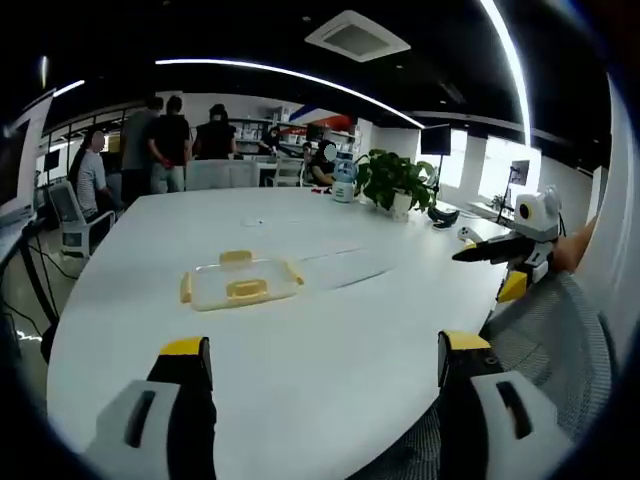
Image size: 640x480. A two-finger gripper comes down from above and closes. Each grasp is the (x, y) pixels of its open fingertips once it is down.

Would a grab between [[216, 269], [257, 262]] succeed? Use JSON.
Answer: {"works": true}

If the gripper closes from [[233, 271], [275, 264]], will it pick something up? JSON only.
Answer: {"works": false, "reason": "slips"}

